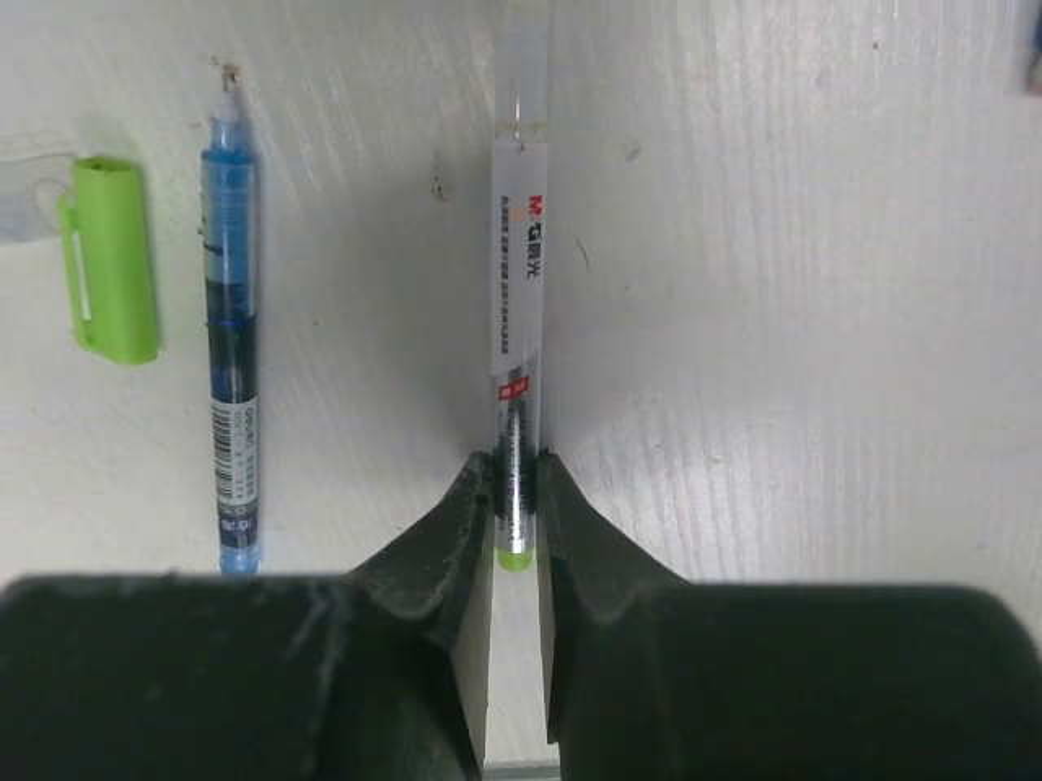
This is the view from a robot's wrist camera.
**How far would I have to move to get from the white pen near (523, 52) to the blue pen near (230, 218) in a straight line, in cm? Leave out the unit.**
6.2

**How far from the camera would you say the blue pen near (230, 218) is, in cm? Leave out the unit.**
12.0

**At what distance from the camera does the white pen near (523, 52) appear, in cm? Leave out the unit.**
10.8

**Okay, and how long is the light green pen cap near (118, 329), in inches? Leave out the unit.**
1.6

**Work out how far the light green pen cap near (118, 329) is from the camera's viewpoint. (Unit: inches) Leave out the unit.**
5.1

